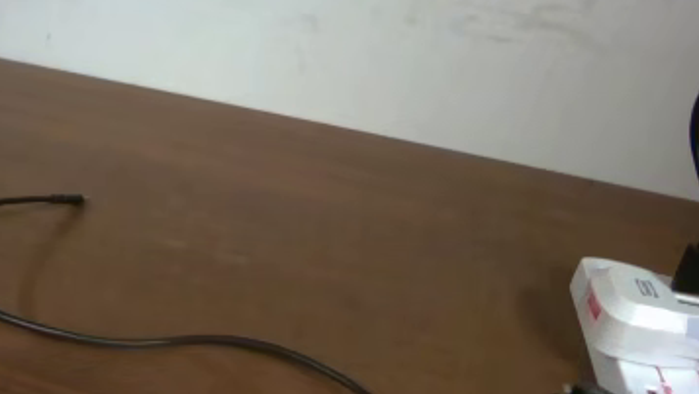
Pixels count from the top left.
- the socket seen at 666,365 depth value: 36 cm
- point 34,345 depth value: 31 cm
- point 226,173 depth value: 51 cm
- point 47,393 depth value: 29 cm
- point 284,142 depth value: 58 cm
